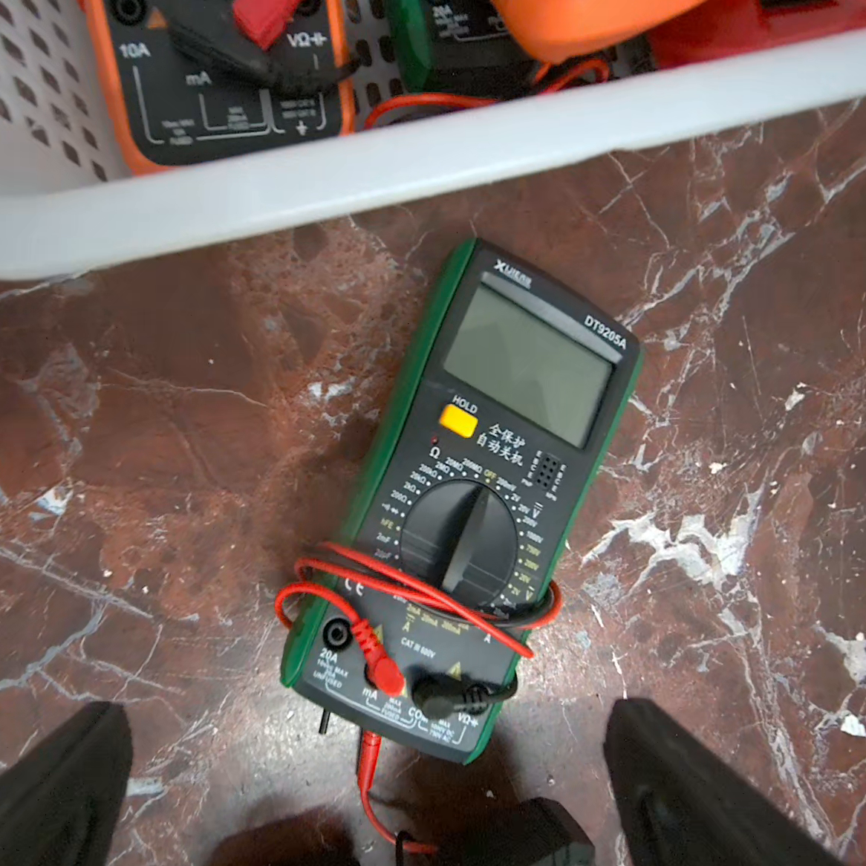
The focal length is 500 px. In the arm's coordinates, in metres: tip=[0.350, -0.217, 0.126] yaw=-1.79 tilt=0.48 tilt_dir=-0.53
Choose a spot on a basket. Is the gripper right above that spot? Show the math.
Basket: pixel (428, 165)
Going straight down, the gripper lands at: (332, 601)
Offset right in the image: about 0.014 m
Offset up in the image: about 0.103 m
Image right, in the arm's axes = (cos(yaw), sin(yaw)) = (cos(-1.79), sin(-1.79)) = (-0.217, -0.976)
Image up, in the arm's axes = (-sin(yaw), cos(yaw)) = (0.976, -0.217)
Move = offset right * image right + offset up * image up = 0.014 * (-0.217, -0.976) + 0.103 * (0.976, -0.217) = (0.097, -0.036) m
Goal = tip + move = (0.350, -0.217) + (0.097, -0.036) = (0.447, -0.253) m
Length of the move = sqrt(0.097^2 + (-0.036)^2) = 0.103 m
Lined up (within 0.02 m)? 0.103 >= 0.02, so no
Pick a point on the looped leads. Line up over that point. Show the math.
Looped leads: pixel (398, 578)
Going straight down, the gripper lands at: (332, 601)
Offset right in the image: about 0.022 m
Offset up in the image: about 0.007 m
Image right, in the arm's axes = (cos(yaw), sin(yaw)) = (cos(-1.79), sin(-1.79)) = (-0.217, -0.976)
Image up, in the arm's axes = (-sin(yaw), cos(yaw)) = (0.976, -0.217)
Move = offset right * image right + offset up * image up = 0.022 * (-0.217, -0.976) + 0.007 * (0.976, -0.217) = (0.002, -0.023) m
Goal = tip + move = (0.350, -0.217) + (0.002, -0.023) = (0.352, -0.240) m
Length of the move = sqrt(0.002^2 + (-0.023)^2) = 0.023 m
Lined up before the move (within 0.02 m)? 0.023 >= 0.02, so no
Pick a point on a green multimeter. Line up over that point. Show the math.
Green multimeter: pixel (467, 502)
Going straight down, the gripper lands at: (332, 601)
Offset right in the image: about 0.050 m
Offset up in the image: about 0.029 m
Image right, in the arm's axes = (cos(yaw), sin(yaw)) = (cos(-1.79), sin(-1.79)) = (-0.217, -0.976)
Image up, in the arm's axes = (-sin(yaw), cos(yaw)) = (0.976, -0.217)
Move = offset right * image right + offset up * image up = 0.050 * (-0.217, -0.976) + 0.029 * (0.976, -0.217) = (0.017, -0.055) m
Goal = tip + move = (0.350, -0.217) + (0.017, -0.055) = (0.367, -0.272) m
Length of the move = sqrt(0.017^2 + (-0.055)^2) = 0.058 m
Lined up before the move (within 0.02 m)? 0.058 >= 0.02, so no
